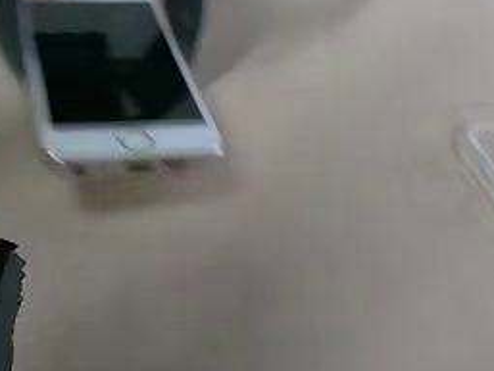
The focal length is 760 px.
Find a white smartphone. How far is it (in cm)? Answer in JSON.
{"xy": [114, 93], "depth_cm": 24.4}
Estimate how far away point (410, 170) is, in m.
0.26
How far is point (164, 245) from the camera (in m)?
0.23
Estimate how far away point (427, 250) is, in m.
0.24
